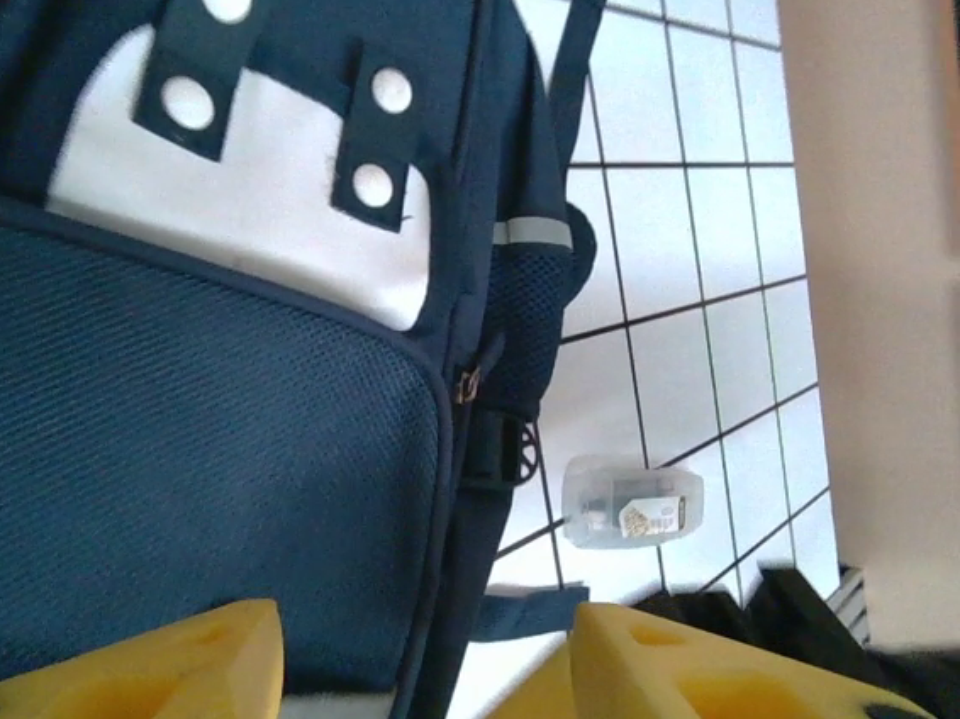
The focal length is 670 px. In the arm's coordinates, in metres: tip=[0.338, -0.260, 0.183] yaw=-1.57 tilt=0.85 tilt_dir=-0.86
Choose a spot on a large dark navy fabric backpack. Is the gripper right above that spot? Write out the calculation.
Large dark navy fabric backpack: pixel (234, 251)
Going straight down, the gripper lands at: (156, 537)
Error right in the image ≈ 0.021 m
Error up in the image ≈ 0.079 m
Image right, in the arm's axes = (cos(yaw), sin(yaw)) = (cos(-1.57), sin(-1.57)) = (0.001, -1.000)
Image up, in the arm's axes = (-sin(yaw), cos(yaw)) = (1.000, 0.001)
Move = error right · image right + error up · image up = 0.021 · (0.001, -1.000) + 0.079 · (1.000, 0.001) = (0.079, -0.021) m
New position = tip + move = (0.338, -0.260) + (0.079, -0.021) = (0.417, -0.281) m
Distance to move = √(0.079² + (-0.021)²) = 0.082 m
Lined up (within 0.02 m)? 0.082 ≥ 0.02, so no
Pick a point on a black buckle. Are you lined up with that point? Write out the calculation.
Black buckle: pixel (502, 445)
Going straight down, the gripper lands at: (156, 537)
Error right in the image ≈ 0.140 m
Error up in the image ≈ 0.021 m
Image right, in the arm's axes = (cos(yaw), sin(yaw)) = (cos(-1.57), sin(-1.57)) = (0.001, -1.000)
Image up, in the arm's axes = (-sin(yaw), cos(yaw)) = (1.000, 0.001)
Move = error right · image right + error up · image up = 0.140 · (0.001, -1.000) + 0.021 · (1.000, 0.001) = (0.021, -0.140) m
New position = tip + move = (0.338, -0.260) + (0.021, -0.140) = (0.359, -0.400) m
Distance to move = √(0.021² + (-0.140)²) = 0.142 m
Lined up (within 0.02 m)? 0.142 ≥ 0.02, so no
